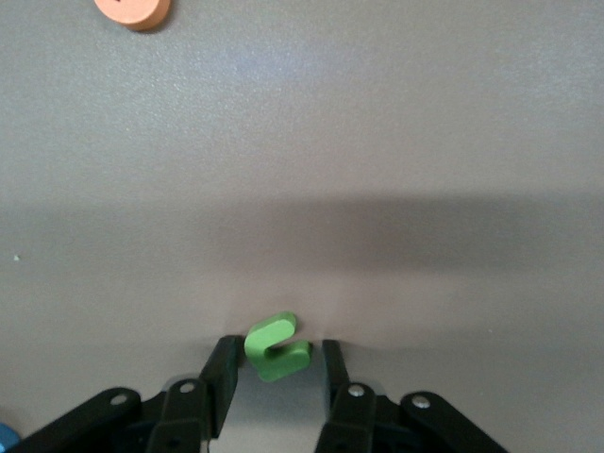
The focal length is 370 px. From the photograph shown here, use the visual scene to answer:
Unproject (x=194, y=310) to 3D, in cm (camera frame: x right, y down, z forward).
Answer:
(-4.7, 3.5, 15.6)

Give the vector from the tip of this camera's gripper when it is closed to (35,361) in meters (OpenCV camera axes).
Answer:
(-0.113, 0.002, 0.003)

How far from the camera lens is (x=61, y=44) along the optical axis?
0.14 meters

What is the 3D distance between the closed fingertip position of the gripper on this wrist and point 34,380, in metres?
0.12

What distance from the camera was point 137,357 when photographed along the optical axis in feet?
0.53

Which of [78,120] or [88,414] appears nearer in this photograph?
[88,414]

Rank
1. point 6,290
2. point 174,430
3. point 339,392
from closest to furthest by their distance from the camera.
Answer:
point 174,430, point 339,392, point 6,290

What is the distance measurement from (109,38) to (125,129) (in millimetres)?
34

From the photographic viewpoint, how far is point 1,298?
0.16 metres

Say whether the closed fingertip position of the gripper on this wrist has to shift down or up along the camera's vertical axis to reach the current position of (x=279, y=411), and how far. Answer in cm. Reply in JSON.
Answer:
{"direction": "down", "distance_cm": 2.2}

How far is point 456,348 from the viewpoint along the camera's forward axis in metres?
0.15

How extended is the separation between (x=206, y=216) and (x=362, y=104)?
7.5cm

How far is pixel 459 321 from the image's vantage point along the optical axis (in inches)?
5.85

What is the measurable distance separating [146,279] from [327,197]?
84mm

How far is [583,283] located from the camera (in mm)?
142

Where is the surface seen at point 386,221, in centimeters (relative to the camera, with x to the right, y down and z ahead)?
(3.2, -0.3, 14.3)

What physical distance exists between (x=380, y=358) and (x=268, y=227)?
7.3cm

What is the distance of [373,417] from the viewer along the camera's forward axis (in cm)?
10.4

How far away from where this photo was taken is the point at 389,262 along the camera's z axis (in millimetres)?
146

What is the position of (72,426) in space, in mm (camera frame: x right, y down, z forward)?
(-63, 54, 99)

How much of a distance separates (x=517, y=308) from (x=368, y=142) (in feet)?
0.29

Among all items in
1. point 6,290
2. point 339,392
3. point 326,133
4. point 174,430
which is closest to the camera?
point 174,430

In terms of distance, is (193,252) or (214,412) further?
(193,252)

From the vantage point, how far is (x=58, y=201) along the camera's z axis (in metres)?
0.15

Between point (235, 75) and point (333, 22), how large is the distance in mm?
41

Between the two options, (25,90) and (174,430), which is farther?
(25,90)

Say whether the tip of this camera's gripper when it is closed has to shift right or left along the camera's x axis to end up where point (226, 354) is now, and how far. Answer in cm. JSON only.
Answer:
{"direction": "left", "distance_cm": 2.0}
